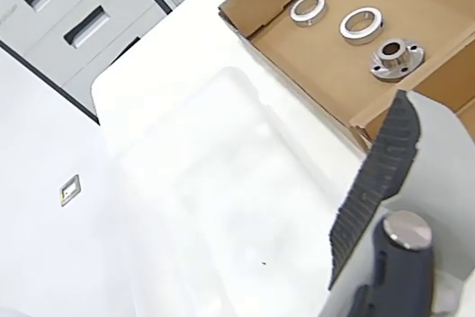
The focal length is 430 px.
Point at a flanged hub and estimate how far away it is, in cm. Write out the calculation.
Location: (396, 59)
Endpoints: (373, 74), (417, 43)
Apparent span = sqrt((417 - 373)**2 + (74 - 43)**2) = 54 px
Real span ~ 5.8 cm
Distance from the camera = focal length * real span / apparent span = 430 * 5.8 / 54 = 46.2 cm
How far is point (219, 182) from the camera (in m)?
0.53
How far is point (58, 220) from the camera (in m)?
1.88
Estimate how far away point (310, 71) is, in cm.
53.7
